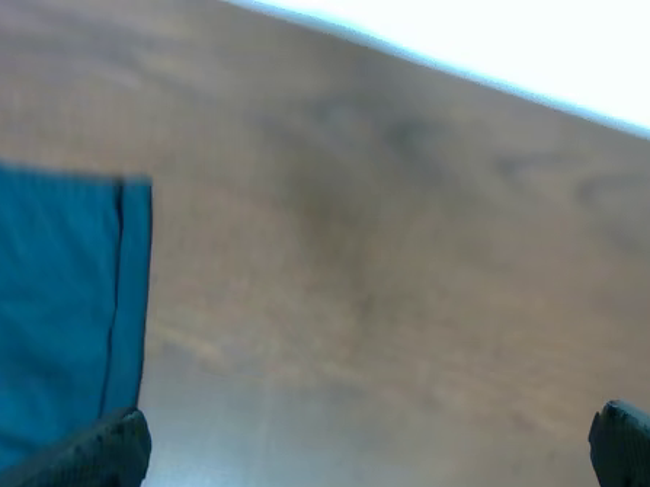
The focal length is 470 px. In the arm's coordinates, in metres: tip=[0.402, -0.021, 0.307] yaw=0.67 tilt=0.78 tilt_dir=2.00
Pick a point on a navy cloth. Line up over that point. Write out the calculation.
Navy cloth: at (26, 239)
Going straight down, the gripper lands at: (282, 412)
Offset right in the image ≈ -0.209 m
Offset up in the image ≈ 0.129 m
Image right, in the arm's axes = (cos(yaw), sin(yaw)) = (cos(0.67), sin(0.67)) = (0.784, 0.621)
Image up, in the arm's axes = (-sin(yaw), cos(yaw)) = (-0.621, 0.784)
Move = offset right × image right + offset up × image up = -0.209 × (0.784, 0.621) + 0.129 × (-0.621, 0.784) = (-0.244, -0.029) m
Goal = tip + move = (0.402, -0.021) + (-0.244, -0.029) = (0.158, -0.050) m
Length of the move = √((-0.244)² + (-0.029)²) = 0.246 m
Lined up already (within 0.02 m)? 0.246 ≥ 0.02, so no
